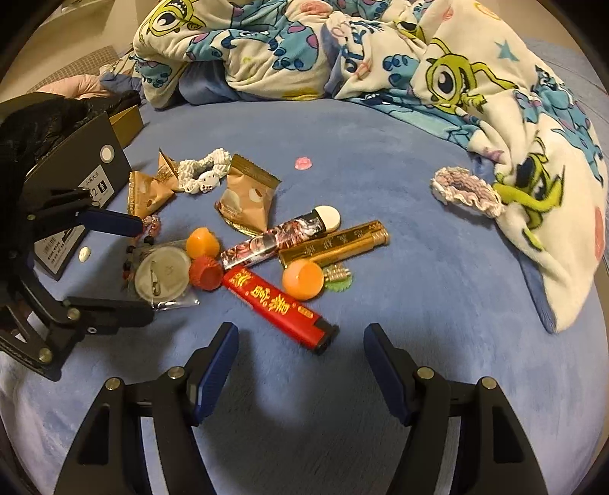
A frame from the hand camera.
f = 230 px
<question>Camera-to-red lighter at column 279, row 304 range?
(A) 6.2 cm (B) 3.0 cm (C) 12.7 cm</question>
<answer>C</answer>
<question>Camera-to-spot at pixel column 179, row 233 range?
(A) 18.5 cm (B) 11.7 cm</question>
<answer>A</answer>
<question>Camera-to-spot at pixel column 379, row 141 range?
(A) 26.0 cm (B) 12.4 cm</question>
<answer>A</answer>
